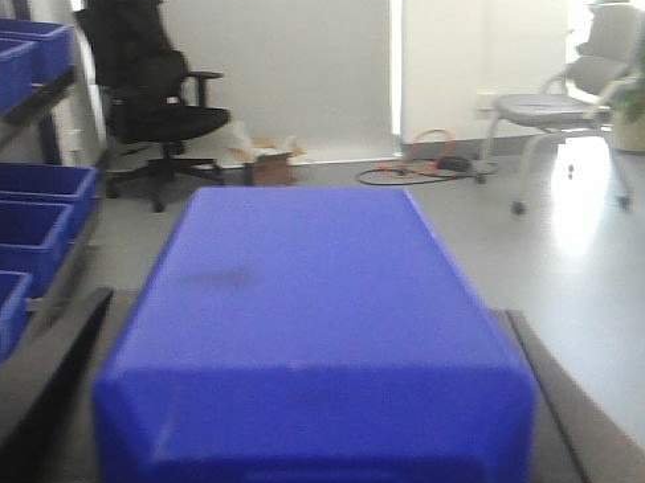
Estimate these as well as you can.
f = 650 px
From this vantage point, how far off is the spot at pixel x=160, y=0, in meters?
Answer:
3.065 m
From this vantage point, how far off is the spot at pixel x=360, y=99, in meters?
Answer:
3.479 m
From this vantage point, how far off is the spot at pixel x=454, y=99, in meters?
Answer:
3.476 m
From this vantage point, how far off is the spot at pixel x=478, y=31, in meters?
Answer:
3.371 m
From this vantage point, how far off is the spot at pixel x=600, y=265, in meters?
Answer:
2.422 m
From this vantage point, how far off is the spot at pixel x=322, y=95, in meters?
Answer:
3.442 m
